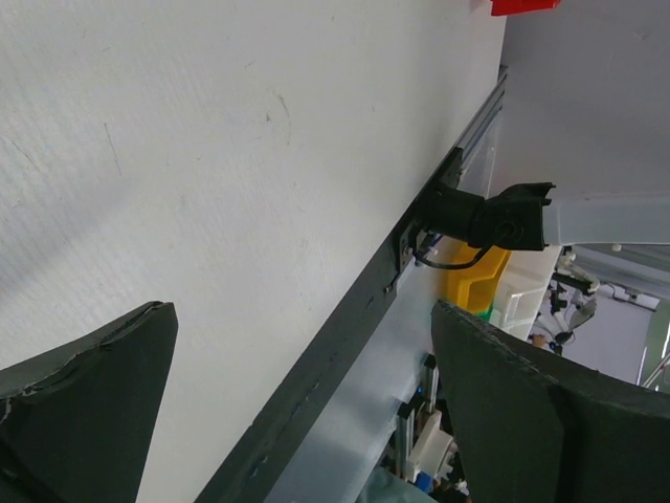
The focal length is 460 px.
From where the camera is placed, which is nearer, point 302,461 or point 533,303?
point 302,461

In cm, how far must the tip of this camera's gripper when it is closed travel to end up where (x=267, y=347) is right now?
23.1

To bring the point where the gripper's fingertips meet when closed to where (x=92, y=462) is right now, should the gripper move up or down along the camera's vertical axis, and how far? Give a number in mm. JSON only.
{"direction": "down", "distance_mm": 23}

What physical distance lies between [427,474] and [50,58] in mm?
1236

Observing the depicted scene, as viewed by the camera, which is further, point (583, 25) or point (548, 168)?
point (548, 168)

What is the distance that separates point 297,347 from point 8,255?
27.9cm

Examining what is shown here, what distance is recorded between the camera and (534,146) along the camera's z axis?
0.822 metres

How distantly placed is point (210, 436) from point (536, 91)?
0.715 meters

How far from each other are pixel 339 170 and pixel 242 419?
222mm

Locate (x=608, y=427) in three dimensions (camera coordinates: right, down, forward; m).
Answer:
(0.038, 0.024, 0.064)

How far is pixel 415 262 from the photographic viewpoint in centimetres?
66.0

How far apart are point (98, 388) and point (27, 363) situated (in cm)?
1.5

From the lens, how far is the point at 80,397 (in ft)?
0.275

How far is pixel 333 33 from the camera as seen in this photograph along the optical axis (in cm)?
30.6

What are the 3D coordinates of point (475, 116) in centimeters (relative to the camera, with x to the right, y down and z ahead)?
(20.4, -19.6, 67.6)

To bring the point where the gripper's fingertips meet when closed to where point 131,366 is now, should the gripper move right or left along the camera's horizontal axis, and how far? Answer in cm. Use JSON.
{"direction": "left", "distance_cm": 3.9}

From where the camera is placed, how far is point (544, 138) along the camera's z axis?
2.637 ft

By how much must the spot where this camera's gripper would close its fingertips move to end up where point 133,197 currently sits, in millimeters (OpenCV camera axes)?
(-85, -46, 61)

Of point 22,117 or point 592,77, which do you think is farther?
point 592,77

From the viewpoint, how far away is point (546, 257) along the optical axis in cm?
88.6

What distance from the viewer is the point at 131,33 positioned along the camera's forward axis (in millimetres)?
183

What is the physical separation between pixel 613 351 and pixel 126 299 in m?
4.049

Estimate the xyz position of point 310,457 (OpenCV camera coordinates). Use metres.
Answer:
(-0.031, 0.254, 0.555)

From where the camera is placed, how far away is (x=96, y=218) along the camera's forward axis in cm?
19.7

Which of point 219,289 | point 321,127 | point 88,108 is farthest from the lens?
point 321,127

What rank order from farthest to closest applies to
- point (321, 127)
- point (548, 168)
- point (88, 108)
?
point (548, 168), point (321, 127), point (88, 108)

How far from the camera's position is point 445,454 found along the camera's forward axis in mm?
1136
